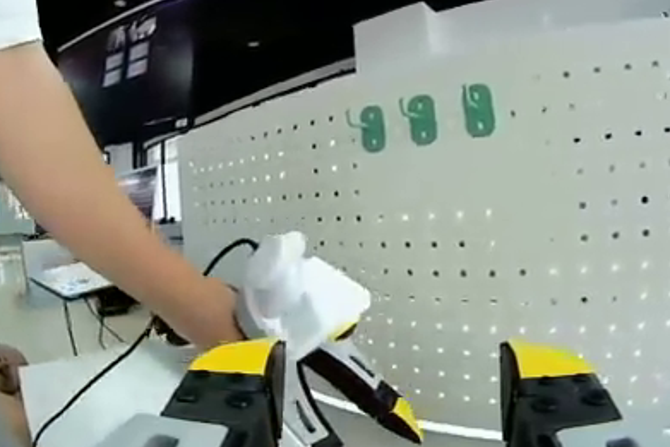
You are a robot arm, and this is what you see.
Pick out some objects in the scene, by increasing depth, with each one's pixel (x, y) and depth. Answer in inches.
1. green plastic hook: [477, 100]; 11.5 in
2. green plastic hook: [420, 112]; 12.6 in
3. green plastic hook: [372, 122]; 13.5 in

